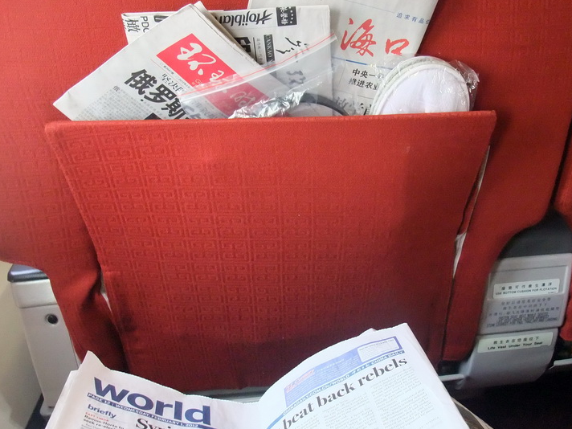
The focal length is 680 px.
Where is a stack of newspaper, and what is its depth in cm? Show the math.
Pixel: (264, 44)
Endpoints: (57, 100), (435, 2)
Size in the image = √((435 − 57)² + (100 − 2)²) = 390 px
Real size ≈ 30.8 cm
Distance = focal length × real size / size in the image = 680 × 30.8 / 390 = 53.7 cm
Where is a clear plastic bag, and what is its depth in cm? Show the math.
Pixel: (267, 88)
Endpoints: (185, 111), (331, 68)
Size in the image = √((331 − 185)² + (111 − 68)²) = 152 px
Real size ≈ 12.6 cm
Distance = focal length × real size / size in the image = 680 × 12.6 / 152 = 56.4 cm
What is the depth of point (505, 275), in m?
0.711
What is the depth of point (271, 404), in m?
0.601
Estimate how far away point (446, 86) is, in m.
0.550
